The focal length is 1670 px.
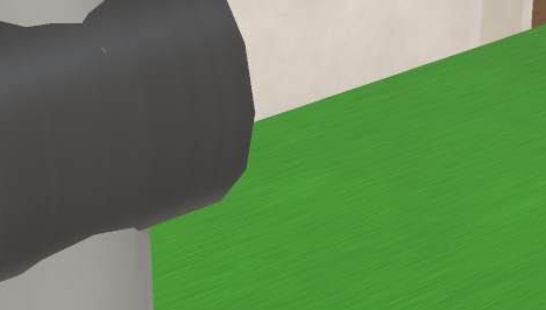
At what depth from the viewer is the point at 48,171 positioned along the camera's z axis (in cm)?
24.8

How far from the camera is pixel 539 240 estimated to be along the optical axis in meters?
0.429

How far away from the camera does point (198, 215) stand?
44.2cm

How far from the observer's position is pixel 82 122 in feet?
0.820

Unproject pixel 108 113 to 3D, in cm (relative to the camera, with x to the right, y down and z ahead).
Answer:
(-2.5, -0.6, 25.2)

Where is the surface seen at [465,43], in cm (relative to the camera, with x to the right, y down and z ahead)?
(11.9, -6.9, 103.6)

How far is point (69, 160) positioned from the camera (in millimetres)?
249

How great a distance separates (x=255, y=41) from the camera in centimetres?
92.8

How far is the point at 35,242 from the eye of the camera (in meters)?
0.254

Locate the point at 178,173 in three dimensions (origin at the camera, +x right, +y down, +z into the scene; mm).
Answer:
(-15, 3, 266)

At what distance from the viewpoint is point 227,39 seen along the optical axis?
264 millimetres

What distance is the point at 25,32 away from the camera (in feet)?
0.811
